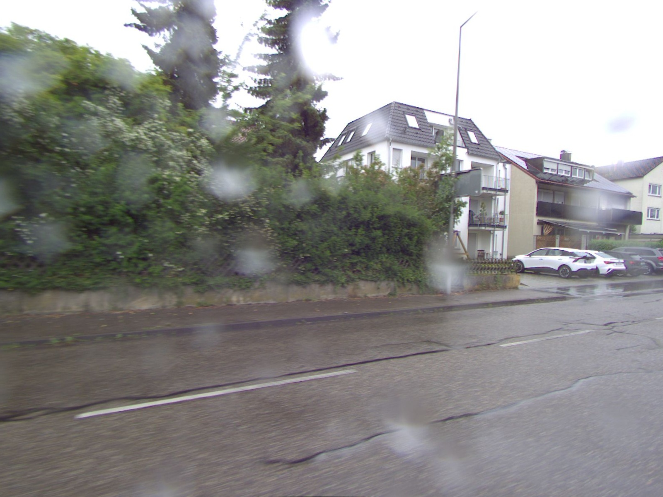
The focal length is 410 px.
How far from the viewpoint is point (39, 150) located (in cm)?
804

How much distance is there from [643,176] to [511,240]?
24161 mm

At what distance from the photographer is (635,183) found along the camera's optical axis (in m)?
48.3

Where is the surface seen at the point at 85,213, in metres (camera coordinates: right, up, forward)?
(-4.78, 0.66, 7.84)

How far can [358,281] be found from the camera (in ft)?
38.4

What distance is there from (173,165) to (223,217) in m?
1.58

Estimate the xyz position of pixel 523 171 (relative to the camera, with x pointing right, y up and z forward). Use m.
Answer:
(16.93, 6.56, 36.43)

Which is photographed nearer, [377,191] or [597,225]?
[377,191]

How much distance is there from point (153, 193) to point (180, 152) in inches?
49.2

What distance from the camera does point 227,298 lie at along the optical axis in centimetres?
964

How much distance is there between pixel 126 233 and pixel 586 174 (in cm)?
4541

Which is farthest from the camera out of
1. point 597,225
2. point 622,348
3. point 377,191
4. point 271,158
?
point 597,225

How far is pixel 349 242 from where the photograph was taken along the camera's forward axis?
1144 cm

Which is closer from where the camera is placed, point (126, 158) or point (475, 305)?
point (126, 158)

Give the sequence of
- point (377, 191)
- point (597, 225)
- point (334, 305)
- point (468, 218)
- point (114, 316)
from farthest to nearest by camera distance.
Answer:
point (597, 225)
point (468, 218)
point (377, 191)
point (334, 305)
point (114, 316)

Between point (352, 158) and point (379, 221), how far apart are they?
190cm

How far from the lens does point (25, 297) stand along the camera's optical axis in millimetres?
7547

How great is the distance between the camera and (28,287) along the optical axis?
7574 mm

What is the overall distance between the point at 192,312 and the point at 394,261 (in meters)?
6.13

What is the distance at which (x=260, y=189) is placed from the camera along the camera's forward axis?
997cm

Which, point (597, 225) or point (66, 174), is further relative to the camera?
point (597, 225)

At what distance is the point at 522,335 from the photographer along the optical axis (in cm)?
731

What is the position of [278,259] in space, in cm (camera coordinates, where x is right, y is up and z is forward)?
(-134, -28, 1029)
